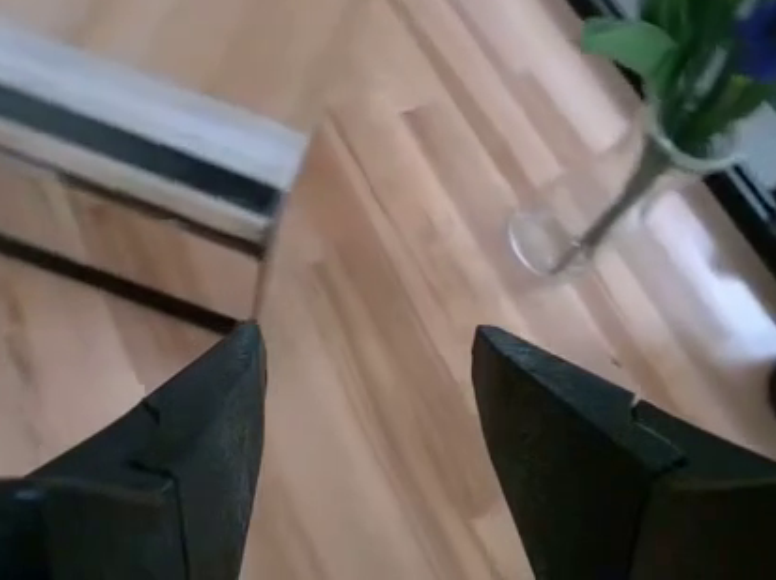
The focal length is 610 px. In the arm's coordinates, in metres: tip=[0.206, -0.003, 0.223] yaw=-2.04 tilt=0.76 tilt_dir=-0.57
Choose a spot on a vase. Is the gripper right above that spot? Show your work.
Vase: at (570, 216)
Where the gripper would land: (299, 449)
Gap right in the picture ≈ 0.175 m
Gap up in the picture ≈ 0.146 m
Picture right, in the arm's axes = (cos(yaw), sin(yaw)) = (cos(-2.04), sin(-2.04)) = (-0.452, -0.892)
Picture up, in the arm's axes = (-sin(yaw), cos(yaw)) = (0.892, -0.452)
Move = gap right × picture right + gap up × picture up = 0.175 × (-0.452, -0.892) + 0.146 × (0.892, -0.452) = (0.051, -0.222) m
Goal = tip + move = (0.206, -0.003) + (0.051, -0.222) = (0.257, -0.225) m
Distance to move = √(0.051² + (-0.222)²) = 0.228 m
Lined up (within 0.02 m)? 0.228 ≥ 0.02, so no
